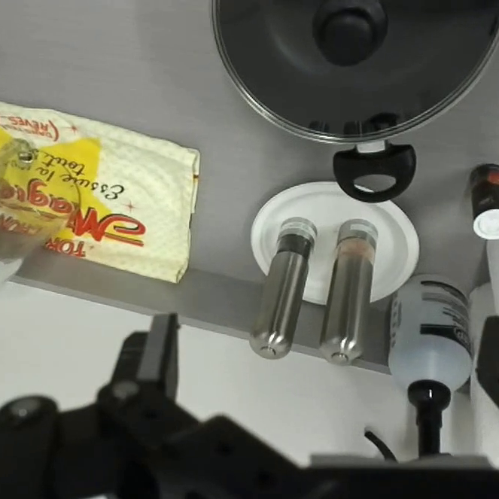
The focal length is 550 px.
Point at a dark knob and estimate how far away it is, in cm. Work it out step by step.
Location: (337, 38)
Opposite edges: (313, 33), (385, 33)
Size in the image = 385 - 313 = 72 px
Physical size ~ 5.7 cm
Distance = focal length * physical size / size in the image = 550 * 5.7 / 72 = 43.5 cm
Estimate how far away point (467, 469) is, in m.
0.097
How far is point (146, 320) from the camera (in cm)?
87.6
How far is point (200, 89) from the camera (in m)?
0.682
